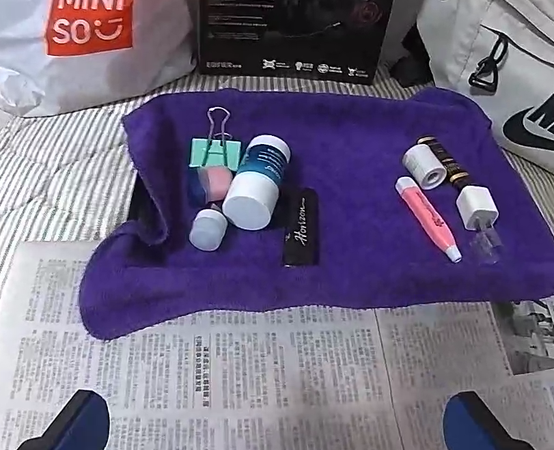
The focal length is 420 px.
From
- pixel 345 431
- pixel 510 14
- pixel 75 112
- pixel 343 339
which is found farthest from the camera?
pixel 75 112

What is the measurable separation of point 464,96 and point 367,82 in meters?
0.128

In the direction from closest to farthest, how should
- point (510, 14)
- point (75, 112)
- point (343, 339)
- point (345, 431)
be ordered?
point (345, 431) < point (343, 339) < point (510, 14) < point (75, 112)

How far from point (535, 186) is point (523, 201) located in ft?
0.325

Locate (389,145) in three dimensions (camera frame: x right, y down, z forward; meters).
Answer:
(0.111, -0.081, 0.403)

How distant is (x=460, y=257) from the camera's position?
30.8cm

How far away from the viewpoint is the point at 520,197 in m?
0.333

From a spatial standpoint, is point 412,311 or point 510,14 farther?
point 510,14

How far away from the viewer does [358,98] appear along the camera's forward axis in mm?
398

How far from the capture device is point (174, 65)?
0.447 m

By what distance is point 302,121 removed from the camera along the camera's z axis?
1.311 feet

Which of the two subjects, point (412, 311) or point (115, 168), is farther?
point (115, 168)

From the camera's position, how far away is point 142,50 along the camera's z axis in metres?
0.381

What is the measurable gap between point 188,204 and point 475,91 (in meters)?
0.323

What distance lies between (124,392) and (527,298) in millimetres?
308

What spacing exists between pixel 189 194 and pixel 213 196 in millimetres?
23

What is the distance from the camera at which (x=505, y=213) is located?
0.347 meters

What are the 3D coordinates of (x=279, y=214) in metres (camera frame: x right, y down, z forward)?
(0.002, -0.009, 0.328)

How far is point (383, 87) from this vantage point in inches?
19.58

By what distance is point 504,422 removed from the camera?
227mm

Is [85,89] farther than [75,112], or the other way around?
[75,112]

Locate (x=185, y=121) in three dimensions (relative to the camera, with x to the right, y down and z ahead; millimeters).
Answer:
(-85, -98, 379)

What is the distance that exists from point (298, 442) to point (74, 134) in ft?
1.189
